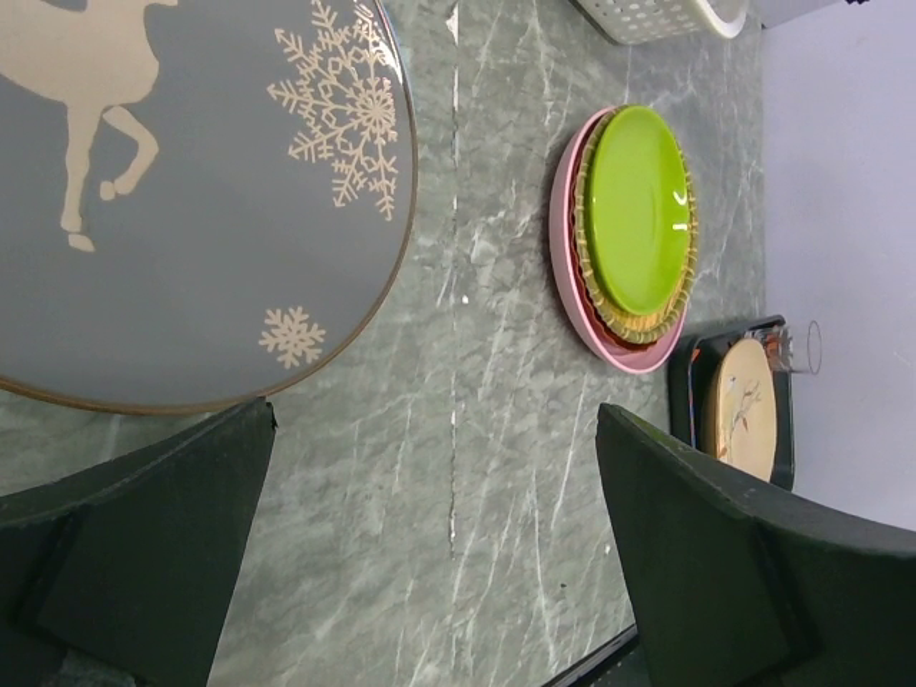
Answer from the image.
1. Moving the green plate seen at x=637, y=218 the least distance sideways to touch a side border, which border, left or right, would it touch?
Right.
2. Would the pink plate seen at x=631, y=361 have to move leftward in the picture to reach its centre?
Yes.
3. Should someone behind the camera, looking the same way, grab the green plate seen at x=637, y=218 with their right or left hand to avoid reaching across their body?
Right.
